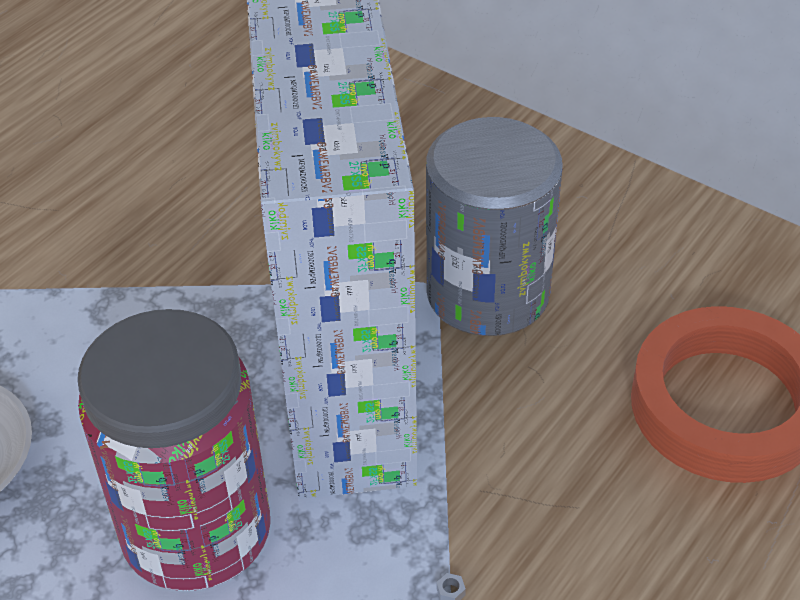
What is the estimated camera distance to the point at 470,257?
2.399 feet

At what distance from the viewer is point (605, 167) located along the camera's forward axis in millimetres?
880

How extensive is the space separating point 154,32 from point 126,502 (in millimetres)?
478

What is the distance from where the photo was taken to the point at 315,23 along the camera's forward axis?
630mm

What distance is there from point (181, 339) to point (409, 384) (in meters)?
0.11

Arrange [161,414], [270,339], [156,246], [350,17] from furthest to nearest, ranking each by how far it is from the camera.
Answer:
[156,246] > [270,339] > [350,17] > [161,414]

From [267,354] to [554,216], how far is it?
0.18 m

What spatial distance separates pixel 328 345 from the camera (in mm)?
617

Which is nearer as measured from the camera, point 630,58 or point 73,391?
point 73,391

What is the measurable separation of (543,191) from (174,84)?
35.0 centimetres

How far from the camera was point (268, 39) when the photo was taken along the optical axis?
623mm

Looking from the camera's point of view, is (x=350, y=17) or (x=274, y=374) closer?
(x=350, y=17)

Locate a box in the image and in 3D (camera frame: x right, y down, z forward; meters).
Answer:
[337,241], at (-0.027, -0.025, 0.569)

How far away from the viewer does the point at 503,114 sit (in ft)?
3.02

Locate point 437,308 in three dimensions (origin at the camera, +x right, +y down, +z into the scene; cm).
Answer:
(2.2, 0.5, 78.3)

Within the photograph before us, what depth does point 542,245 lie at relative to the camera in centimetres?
73.7

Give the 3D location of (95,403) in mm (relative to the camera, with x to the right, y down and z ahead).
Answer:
(-133, 45, 581)

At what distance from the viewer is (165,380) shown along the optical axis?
23.20 inches
